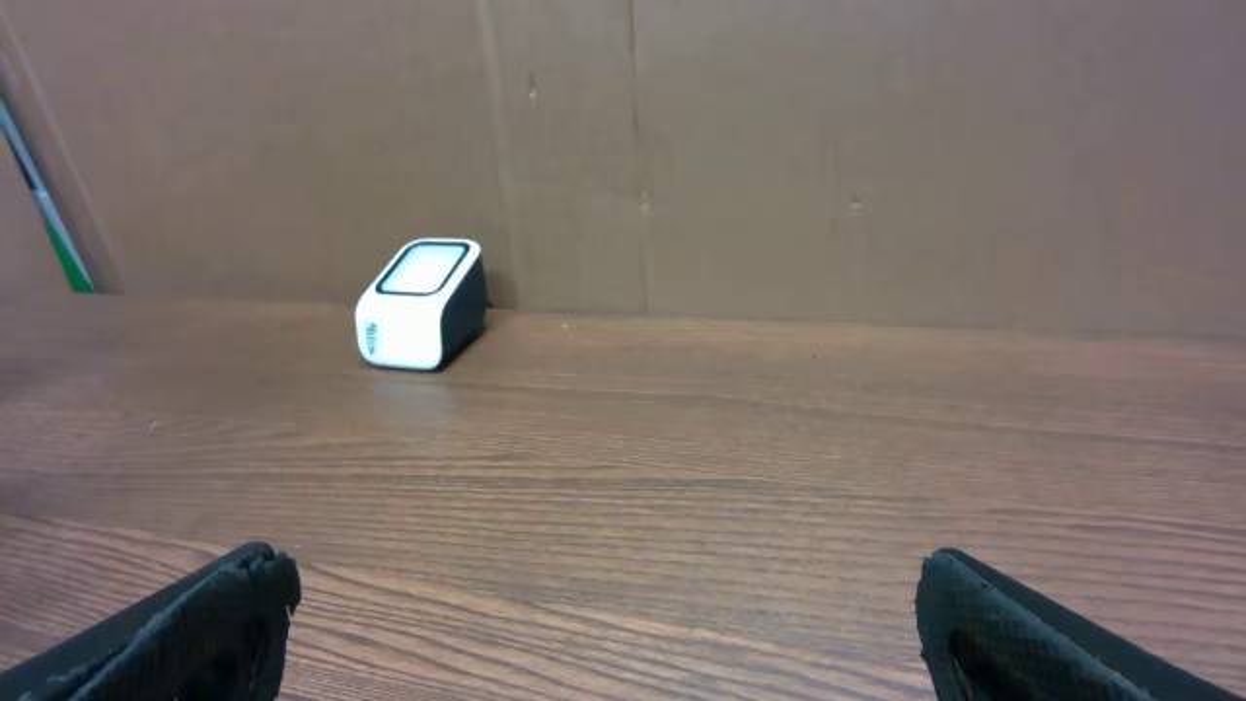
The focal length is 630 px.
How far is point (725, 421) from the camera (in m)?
0.47
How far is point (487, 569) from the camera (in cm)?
34.8
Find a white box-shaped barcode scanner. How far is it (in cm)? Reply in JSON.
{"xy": [421, 304], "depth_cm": 55.5}
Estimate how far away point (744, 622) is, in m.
0.31
